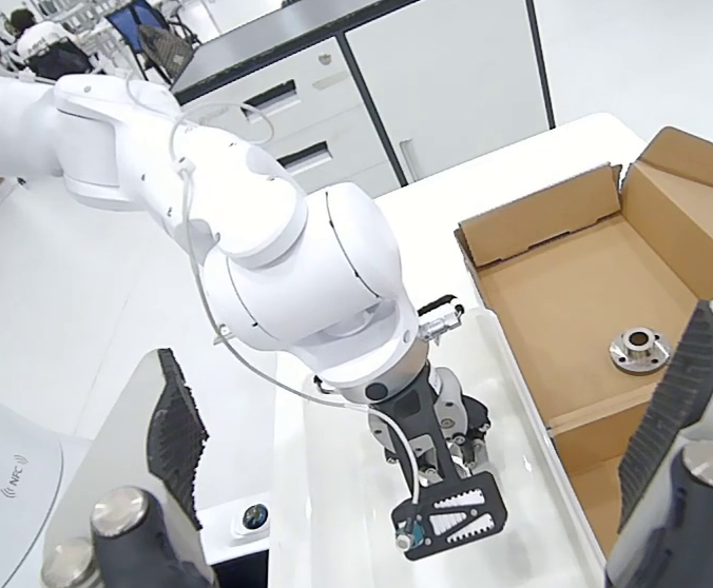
which is deeper the point at (34, 386) or the point at (16, 478)
a) the point at (16, 478)
b) the point at (34, 386)
b
I wonder if the point at (278, 275) is further away from the camera than the point at (602, 351).
a) No
b) Yes
a
Estimate, in the real 3D scene, the distance from the point at (277, 242) to the point at (297, 63).
a) 0.439 m
b) 0.852 m
b
